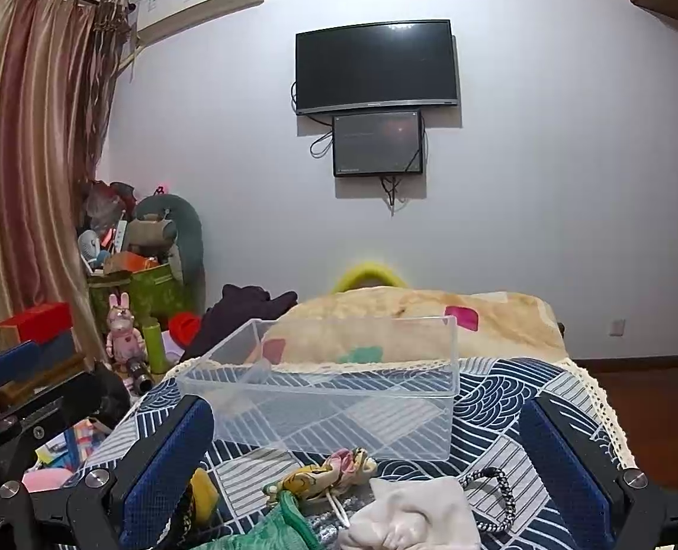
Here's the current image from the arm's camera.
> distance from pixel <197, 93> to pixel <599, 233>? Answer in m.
Looks like 2.187 metres.
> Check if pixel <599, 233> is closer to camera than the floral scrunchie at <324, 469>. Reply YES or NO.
NO
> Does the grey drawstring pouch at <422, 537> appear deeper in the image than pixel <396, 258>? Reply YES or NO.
NO
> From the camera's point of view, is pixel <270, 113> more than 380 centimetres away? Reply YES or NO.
NO
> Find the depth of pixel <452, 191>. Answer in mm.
The depth is 1554 millimetres.
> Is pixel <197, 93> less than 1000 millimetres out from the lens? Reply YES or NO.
NO
